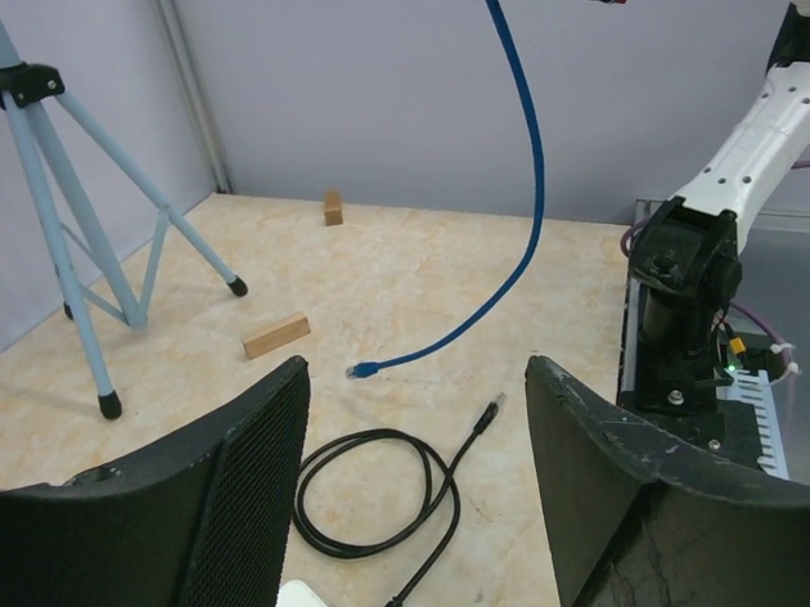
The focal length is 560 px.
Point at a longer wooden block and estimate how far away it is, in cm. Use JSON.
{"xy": [274, 336], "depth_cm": 62.0}
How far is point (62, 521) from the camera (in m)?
0.047
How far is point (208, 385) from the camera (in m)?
0.589
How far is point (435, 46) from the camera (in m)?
0.773
